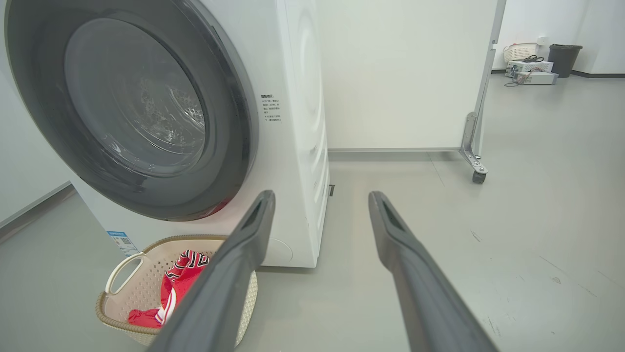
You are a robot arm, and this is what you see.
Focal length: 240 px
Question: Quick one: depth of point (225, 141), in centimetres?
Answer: 36.9

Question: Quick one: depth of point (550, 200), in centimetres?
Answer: 71.8

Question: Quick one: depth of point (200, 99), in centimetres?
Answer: 35.0

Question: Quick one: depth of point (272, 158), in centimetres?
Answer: 41.3

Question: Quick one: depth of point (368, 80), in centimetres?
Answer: 85.7

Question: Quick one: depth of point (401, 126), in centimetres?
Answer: 93.2

